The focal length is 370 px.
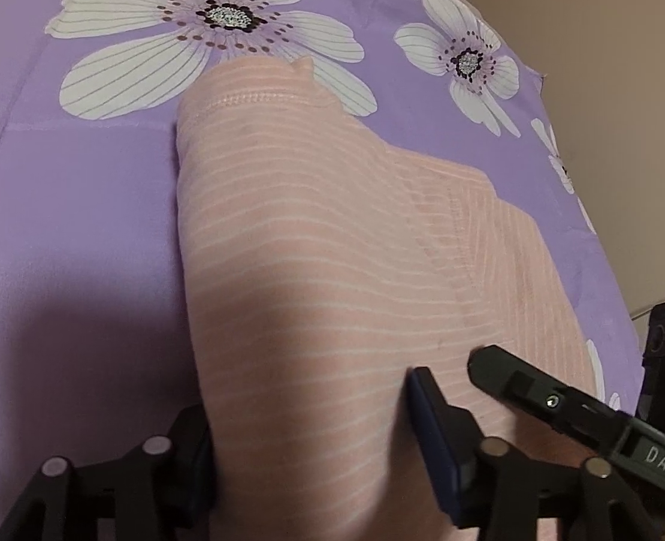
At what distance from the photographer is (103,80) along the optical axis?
0.436ft

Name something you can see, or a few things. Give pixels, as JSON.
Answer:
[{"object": "purple sheet", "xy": [17, 203]}]

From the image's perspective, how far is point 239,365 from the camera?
0.277 ft

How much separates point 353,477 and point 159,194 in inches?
4.47

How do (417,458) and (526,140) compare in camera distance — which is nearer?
(417,458)

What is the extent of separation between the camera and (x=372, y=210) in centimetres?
13.1

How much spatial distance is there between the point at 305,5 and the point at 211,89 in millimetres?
242

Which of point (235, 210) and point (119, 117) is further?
point (119, 117)

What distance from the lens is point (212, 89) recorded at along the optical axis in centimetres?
11.5

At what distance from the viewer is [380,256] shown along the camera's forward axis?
12.3 cm

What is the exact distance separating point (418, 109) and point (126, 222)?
25.3cm

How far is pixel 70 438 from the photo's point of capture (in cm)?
7.7

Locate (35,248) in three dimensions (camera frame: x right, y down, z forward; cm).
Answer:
(-9.5, -0.8, 9.0)

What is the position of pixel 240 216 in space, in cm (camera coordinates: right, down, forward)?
(-2.5, -1.5, 9.6)

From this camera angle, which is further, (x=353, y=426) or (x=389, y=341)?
(x=389, y=341)

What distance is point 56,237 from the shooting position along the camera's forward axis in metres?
0.095

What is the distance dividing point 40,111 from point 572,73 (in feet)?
3.896

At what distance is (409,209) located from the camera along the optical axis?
0.161 meters
